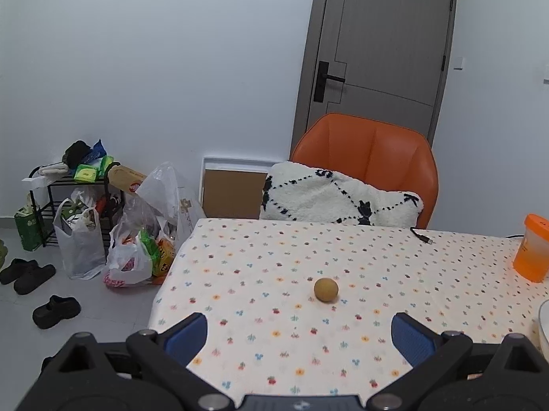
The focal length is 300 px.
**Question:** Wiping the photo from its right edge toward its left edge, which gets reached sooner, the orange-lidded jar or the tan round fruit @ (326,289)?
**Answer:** the orange-lidded jar

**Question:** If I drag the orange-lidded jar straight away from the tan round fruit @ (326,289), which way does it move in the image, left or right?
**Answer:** right

